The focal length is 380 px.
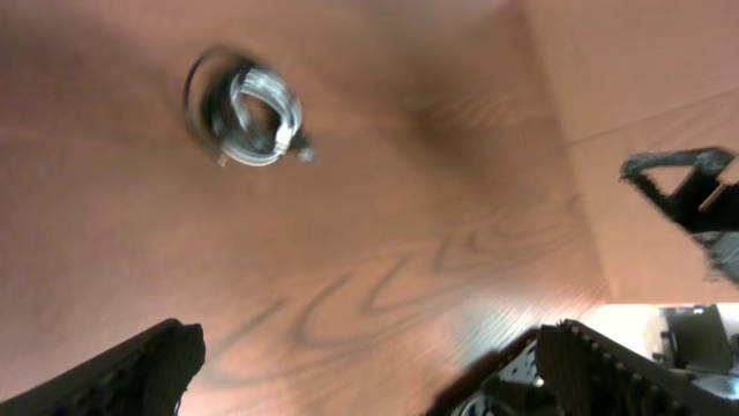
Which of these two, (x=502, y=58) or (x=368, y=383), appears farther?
(x=502, y=58)

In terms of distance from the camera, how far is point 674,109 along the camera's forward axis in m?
0.759

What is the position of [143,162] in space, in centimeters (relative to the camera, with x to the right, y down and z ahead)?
(-20.9, -4.2, 34.1)

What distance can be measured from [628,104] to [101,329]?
3.256 feet

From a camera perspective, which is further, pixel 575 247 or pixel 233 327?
pixel 575 247

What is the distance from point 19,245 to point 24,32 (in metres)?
0.176

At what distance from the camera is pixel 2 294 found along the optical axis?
26.7 centimetres

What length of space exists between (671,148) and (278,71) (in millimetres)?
805

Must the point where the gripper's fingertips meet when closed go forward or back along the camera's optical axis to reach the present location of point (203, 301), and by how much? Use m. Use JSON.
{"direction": "forward", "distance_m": 0.253}

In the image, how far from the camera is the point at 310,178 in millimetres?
447

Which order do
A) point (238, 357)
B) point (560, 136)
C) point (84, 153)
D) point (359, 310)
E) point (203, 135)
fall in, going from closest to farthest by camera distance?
point (84, 153) → point (238, 357) → point (203, 135) → point (359, 310) → point (560, 136)

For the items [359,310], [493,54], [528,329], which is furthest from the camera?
[493,54]

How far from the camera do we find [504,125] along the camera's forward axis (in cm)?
75.7

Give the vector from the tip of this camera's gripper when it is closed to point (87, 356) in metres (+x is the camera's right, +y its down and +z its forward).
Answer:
(-0.220, 0.081, 0.193)

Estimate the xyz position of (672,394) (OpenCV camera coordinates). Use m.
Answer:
(0.049, 0.030, 0.061)

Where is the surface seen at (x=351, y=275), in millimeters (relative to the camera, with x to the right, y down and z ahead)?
(-25, 81, 455)

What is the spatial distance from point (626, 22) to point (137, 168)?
0.956m

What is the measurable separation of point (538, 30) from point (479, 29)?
25.8 centimetres

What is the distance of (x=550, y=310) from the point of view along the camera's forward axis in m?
0.720

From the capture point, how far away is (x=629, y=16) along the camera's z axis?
79.0 cm

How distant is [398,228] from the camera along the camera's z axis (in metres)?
0.519

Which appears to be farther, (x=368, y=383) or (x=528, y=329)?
(x=528, y=329)

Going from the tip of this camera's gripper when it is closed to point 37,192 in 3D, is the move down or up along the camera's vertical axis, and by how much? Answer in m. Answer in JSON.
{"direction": "up", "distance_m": 0.046}

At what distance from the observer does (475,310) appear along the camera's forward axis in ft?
1.918

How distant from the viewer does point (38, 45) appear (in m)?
0.310

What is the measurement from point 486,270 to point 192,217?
0.459 metres

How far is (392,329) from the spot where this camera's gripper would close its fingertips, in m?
0.400
